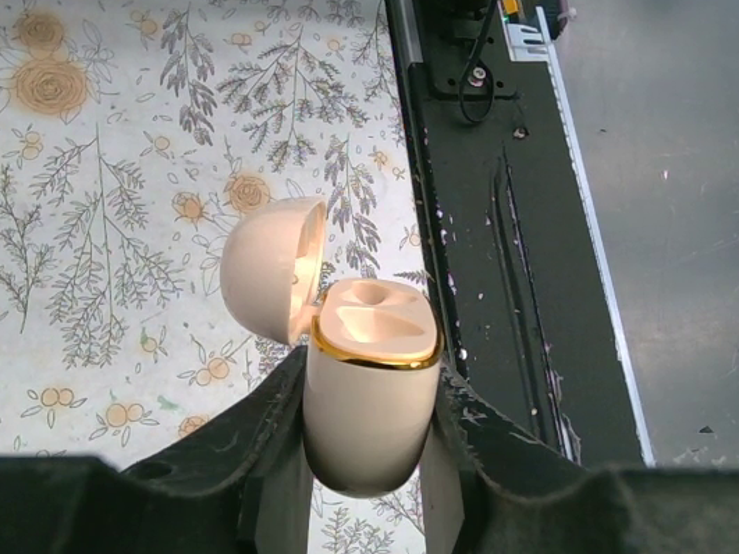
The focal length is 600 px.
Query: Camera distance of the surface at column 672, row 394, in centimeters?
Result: That's 42.6 cm.
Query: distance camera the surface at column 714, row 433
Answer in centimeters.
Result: I'd estimate 42.5 cm.
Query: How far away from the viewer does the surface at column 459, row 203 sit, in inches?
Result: Somewhere near 16.9 in.
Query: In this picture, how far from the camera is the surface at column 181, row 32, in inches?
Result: Roughly 16.4 in.
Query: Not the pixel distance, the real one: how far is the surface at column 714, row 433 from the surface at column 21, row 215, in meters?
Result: approx 0.484 m
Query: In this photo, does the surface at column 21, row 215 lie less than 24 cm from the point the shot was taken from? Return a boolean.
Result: False
